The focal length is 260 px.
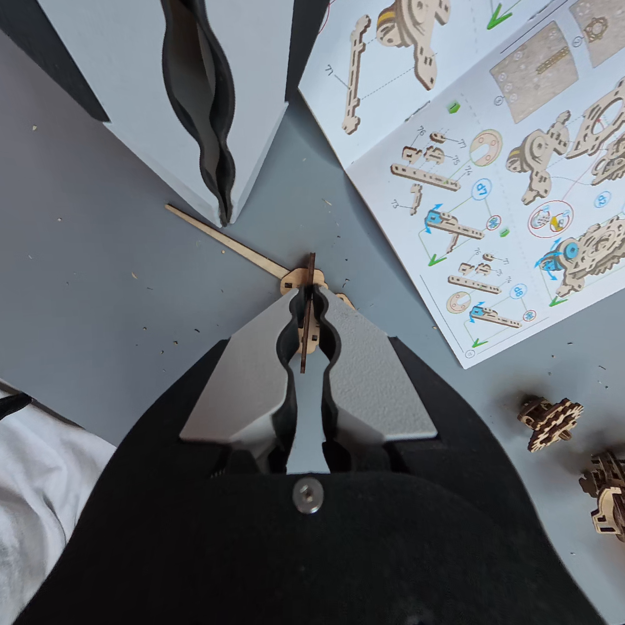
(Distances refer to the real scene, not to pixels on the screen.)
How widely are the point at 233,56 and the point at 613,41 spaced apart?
0.514 feet

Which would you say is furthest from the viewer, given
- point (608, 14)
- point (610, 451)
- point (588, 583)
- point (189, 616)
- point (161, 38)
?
point (588, 583)

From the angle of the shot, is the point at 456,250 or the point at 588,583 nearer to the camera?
the point at 456,250

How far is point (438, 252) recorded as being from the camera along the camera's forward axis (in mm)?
148

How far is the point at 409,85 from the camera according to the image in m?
0.116

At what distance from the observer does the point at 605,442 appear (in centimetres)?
21.2

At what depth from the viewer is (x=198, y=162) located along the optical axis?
97mm

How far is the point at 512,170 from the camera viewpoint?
0.427 ft

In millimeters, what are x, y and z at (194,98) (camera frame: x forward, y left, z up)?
(123, 55, 100)

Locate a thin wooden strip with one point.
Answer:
(307, 314)

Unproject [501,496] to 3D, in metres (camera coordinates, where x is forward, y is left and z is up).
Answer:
(0.053, -0.038, -0.037)

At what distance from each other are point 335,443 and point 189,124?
0.709 ft

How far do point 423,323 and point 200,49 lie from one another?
0.593 ft

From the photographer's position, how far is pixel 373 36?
0.348ft

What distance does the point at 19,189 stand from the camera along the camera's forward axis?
0.138 metres

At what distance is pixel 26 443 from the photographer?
22.8 centimetres

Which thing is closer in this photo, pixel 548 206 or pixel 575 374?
pixel 548 206

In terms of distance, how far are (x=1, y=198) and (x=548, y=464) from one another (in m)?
0.421
